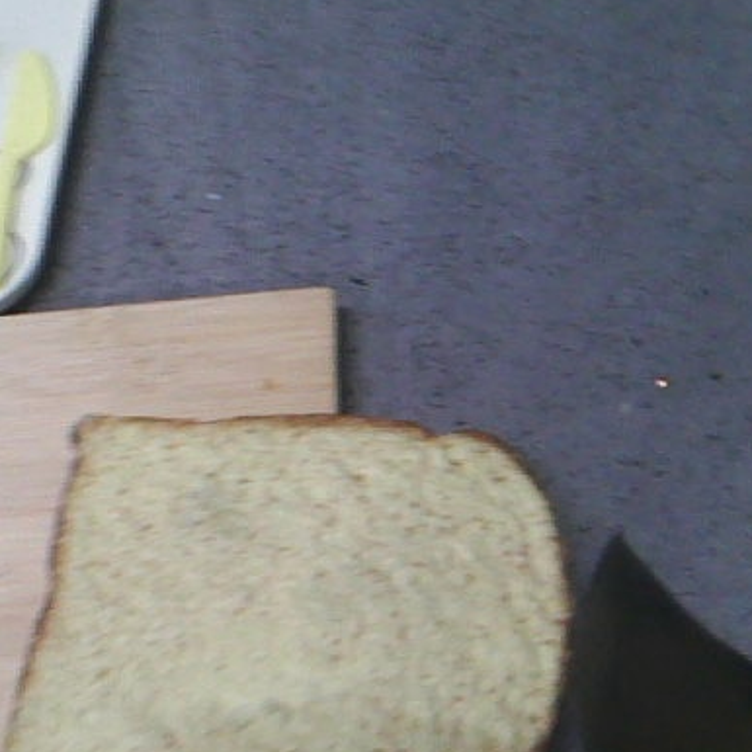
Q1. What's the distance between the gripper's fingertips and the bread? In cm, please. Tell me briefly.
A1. From the fingertips, the distance to the bread comes to 14.5 cm.

